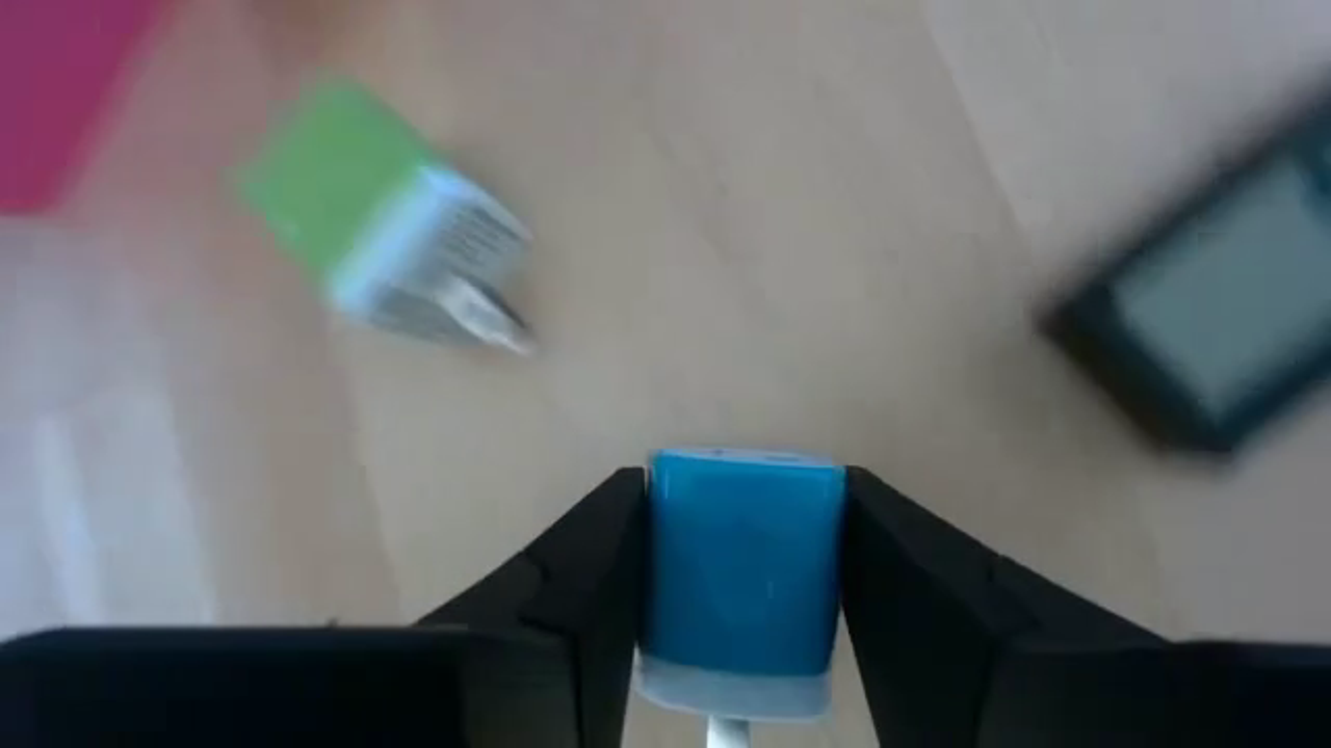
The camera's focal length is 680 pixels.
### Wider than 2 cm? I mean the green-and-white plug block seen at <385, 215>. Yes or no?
Yes

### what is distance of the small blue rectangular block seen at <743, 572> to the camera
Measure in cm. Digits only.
8.9

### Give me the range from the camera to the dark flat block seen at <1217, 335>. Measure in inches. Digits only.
4.0

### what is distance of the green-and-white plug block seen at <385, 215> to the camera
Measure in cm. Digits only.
11.3

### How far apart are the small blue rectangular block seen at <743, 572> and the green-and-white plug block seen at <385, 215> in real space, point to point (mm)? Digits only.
82

